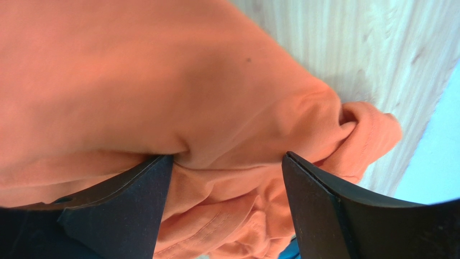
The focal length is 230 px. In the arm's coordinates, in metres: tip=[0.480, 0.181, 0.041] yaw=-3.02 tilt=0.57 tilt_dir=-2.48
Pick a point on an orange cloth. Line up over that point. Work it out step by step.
Orange cloth: at (138, 76)
Where the gripper would land: (224, 153)
Error right in the image ≈ -0.040 m
Error up in the image ≈ 0.054 m
Image right, in the arm's axes = (cos(yaw), sin(yaw)) = (cos(-3.02), sin(-3.02)) = (-0.993, -0.121)
Image up, in the arm's axes = (-sin(yaw), cos(yaw)) = (0.121, -0.993)
Move = error right · image right + error up · image up = -0.040 · (-0.993, -0.121) + 0.054 · (0.121, -0.993) = (0.046, -0.049) m
Target = tip + move = (0.480, 0.181) + (0.046, -0.049) = (0.526, 0.132) m
Length of the move = √(0.046² + (-0.049)²) = 0.067 m
Already lined up (within 0.02 m)? 0.067 ≥ 0.02, so no
